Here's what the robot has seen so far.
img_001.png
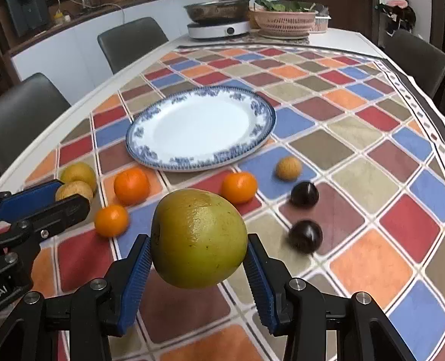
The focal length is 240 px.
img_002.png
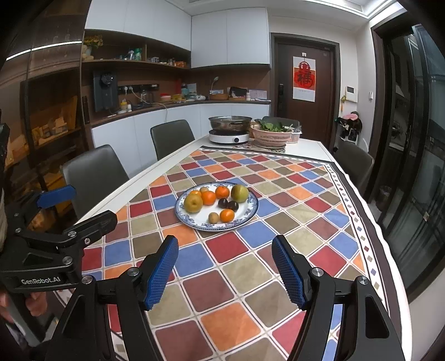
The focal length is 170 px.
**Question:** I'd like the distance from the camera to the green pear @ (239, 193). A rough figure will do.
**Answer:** It's 44 cm away.

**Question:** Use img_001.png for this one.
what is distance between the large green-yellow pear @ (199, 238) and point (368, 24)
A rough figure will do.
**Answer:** Straight line: 255 cm.

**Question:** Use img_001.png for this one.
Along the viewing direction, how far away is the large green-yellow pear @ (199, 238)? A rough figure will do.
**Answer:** The depth is 9 cm.

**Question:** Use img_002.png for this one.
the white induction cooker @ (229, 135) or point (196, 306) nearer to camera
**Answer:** It's point (196, 306).

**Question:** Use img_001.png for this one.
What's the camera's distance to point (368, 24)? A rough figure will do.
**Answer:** It's about 155 cm away.

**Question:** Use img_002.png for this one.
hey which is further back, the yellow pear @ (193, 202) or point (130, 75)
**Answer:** Farther: point (130, 75)

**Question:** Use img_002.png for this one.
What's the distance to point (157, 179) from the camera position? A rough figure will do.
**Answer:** Roughly 60 cm.

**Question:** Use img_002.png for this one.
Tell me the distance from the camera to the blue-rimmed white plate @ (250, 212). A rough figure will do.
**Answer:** I'd say 41 cm.

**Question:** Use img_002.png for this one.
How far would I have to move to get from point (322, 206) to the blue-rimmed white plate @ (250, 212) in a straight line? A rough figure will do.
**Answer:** 23 cm

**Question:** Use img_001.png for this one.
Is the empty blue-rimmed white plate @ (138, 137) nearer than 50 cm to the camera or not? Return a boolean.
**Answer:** true

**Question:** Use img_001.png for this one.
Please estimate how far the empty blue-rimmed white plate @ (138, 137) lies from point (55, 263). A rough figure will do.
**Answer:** Somewhere around 21 cm.

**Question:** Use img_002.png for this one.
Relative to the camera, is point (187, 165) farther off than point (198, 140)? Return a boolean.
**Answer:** false

